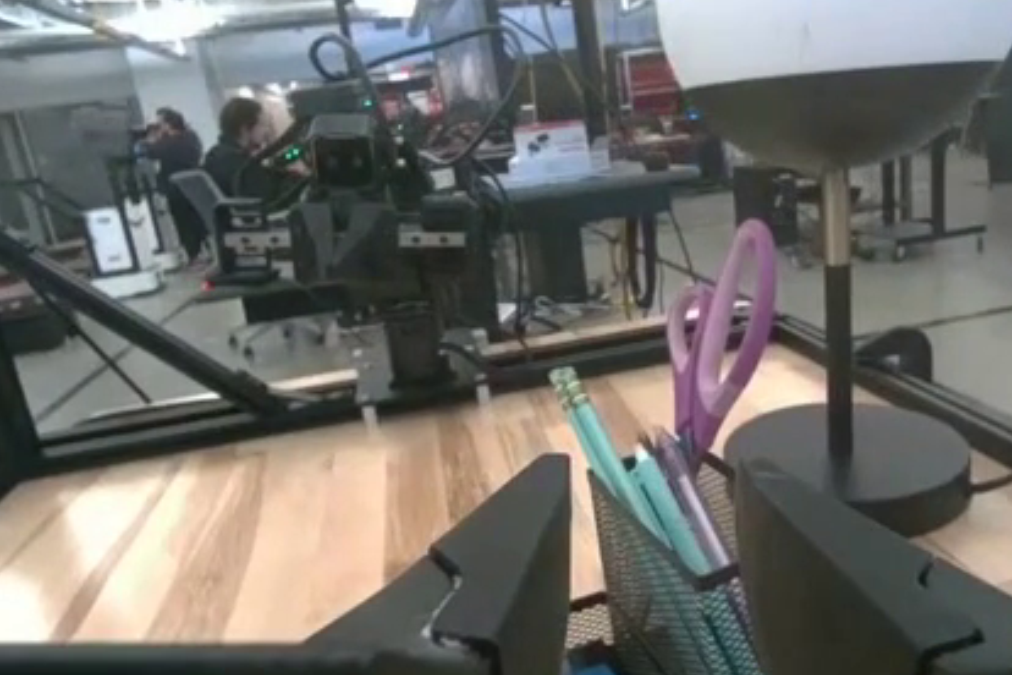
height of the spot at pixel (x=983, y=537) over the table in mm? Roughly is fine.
0
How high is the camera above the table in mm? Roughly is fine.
261
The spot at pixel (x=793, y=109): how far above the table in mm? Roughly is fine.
238
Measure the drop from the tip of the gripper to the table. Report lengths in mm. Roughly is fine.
209
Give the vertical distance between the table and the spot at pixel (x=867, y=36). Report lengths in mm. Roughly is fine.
268
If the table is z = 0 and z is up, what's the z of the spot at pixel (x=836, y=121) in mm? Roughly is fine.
230
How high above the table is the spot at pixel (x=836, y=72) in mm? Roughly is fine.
254
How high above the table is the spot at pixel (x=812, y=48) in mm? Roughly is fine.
266
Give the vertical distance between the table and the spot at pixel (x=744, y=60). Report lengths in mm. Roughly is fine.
264
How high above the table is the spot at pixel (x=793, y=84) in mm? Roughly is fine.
250
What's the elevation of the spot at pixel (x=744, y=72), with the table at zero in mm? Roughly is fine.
259
